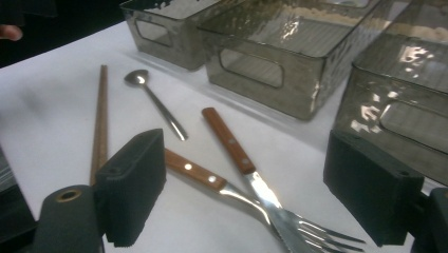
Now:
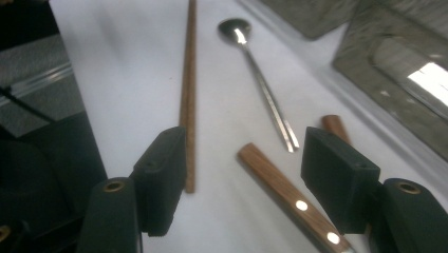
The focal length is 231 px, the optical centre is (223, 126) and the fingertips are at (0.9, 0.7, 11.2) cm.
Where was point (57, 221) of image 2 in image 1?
out of view
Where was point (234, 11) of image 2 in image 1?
[136, 66]
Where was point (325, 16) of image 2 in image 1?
[196, 52]
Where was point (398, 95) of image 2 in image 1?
[255, 86]
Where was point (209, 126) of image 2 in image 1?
[119, 141]
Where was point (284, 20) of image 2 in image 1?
[173, 63]
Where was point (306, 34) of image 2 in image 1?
[189, 68]
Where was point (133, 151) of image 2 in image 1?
[57, 184]
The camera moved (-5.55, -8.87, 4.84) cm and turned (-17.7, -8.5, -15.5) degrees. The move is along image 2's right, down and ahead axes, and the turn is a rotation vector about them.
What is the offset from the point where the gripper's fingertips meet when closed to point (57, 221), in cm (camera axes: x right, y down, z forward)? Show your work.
Same point in image 1: out of view, so can't triangulate
Estimated depth ≈ 19.7 cm
Right of the camera ≈ -14.4 cm
Down from the camera ≈ 8.3 cm
From the fingertips = (right, down, depth) - fingertips = (-14.4, 8.3, 19.7) - (0.9, 0.7, 11.2) = (-15.3, 7.6, 8.5) cm
Between the fingers? no
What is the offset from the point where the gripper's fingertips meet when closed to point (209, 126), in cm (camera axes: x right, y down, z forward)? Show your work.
Same point in image 1: (119, 141)
Lens distortion: small
Corrected for the turn = (119, 141) rotated by (17.7, 8.5, 15.5) degrees = (164, 46)
Disparity in y = 46 - 126 = -80 px
Pixels from centre = 46 - 126 = -80 px
Depth = (focal length * move down - pixels from centre * move ahead) / disparity = (231 * (-8.87) - (-80) * 4.84) / (-80) = (-2048.97 - (-387.2)) / (-80) = -1661.77 / (-80) = 20.8 cm
Right of the camera = (x - centre x) * depth / focal length = (209 - 223) * 20.8 / 231 = -1.3 cm
Down from the camera = (y - centre y) * depth / focal length = (126 - 126) * 20.8 / 231 = 0.0 cm
From the fingertips = (right, down, depth) - fingertips = (-1.3, 0.0, 20.8) - (0.9, 0.7, 11.2) = (-2.2, -0.7, 9.6) cm
Between the fingers? no
